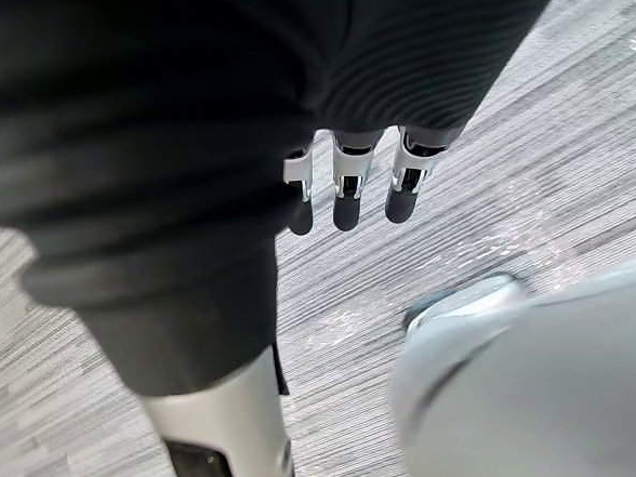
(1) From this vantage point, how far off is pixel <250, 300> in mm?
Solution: 62 mm
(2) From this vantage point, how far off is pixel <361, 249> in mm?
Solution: 571 mm
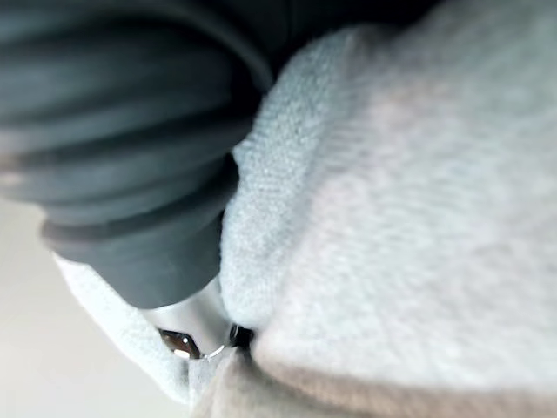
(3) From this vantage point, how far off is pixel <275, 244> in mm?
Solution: 69 mm
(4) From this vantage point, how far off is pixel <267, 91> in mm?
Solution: 60 mm
